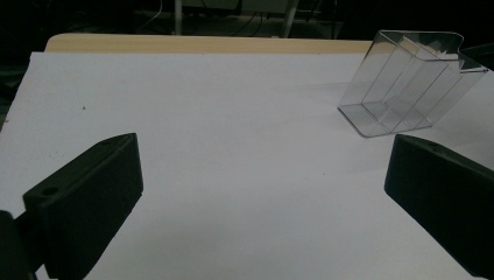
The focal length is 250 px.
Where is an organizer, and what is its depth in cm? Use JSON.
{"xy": [408, 88], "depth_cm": 24.2}
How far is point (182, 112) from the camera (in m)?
0.265
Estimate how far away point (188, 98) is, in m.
0.284
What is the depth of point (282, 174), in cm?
23.1
